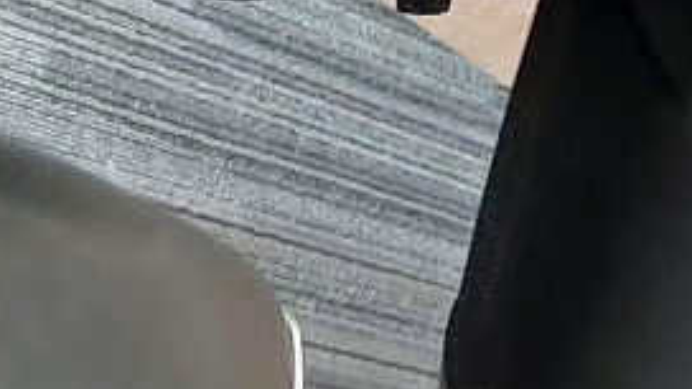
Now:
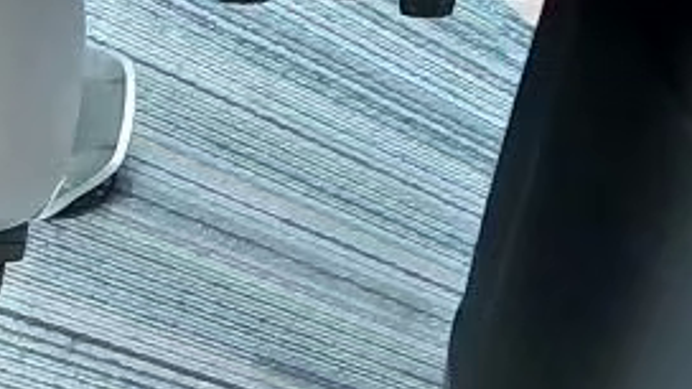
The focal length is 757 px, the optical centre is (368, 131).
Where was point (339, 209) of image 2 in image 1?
[356, 317]
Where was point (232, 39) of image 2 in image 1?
[225, 154]
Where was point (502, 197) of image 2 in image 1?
on the gripper
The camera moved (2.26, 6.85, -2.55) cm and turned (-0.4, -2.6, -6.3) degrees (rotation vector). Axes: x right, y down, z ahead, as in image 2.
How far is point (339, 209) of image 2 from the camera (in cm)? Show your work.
In image 1: (356, 317)
Lens distortion: small
Without the rotation = (356, 317) rotated by (0.4, 2.6, 6.3) degrees = (370, 311)
Parallax in y = 311 - 209 = 102 px
Pixels from centre = 311 - 131 = 180 px
Depth = (focal length * move down - pixels from centre * move ahead) / parallax = (757 * 6.85 - 180 * (-2.55)) / 102 = (5185.45 - (-459)) / 102 = 5644.45 / 102 = 55.3 cm
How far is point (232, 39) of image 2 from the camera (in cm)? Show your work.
In image 1: (225, 154)
Lens distortion: small
Without the rotation = (225, 154) rotated by (0.4, 2.6, 6.3) degrees = (259, 135)
Parallax in y = 135 - 39 = 96 px
Pixels from centre = 135 - 131 = 4 px
Depth = (focal length * move down - pixels from centre * move ahead) / parallax = (757 * 6.85 - 4 * (-2.55)) / 96 = (5185.45 - (-10.2)) / 96 = 5195.65 / 96 = 54.1 cm
